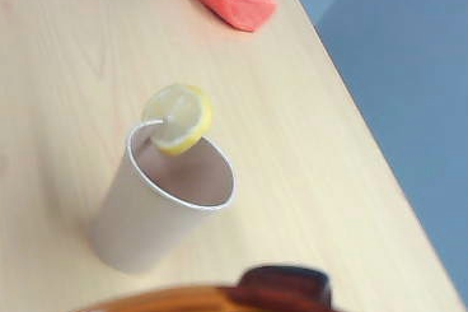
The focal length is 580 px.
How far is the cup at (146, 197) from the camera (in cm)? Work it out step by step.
Actual span ~ 6.1 cm
Endpoints: (112, 184), (202, 220)
Span in the image = sqrt((202 - 112)**2 + (220 - 184)**2) = 97 px
Depth = focal length * actual span / span in the image = 580 * 6.1 / 97 = 36.5 cm
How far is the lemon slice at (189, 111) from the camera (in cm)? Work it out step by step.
Actual span ~ 4.1 cm
Endpoints: (154, 129), (210, 102)
Span in the image = sqrt((210 - 154)**2 + (129 - 102)**2) = 62 px
Depth = focal length * actual span / span in the image = 580 * 4.1 / 62 = 38.4 cm
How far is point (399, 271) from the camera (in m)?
0.627
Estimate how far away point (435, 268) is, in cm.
67.9
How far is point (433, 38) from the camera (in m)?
2.097
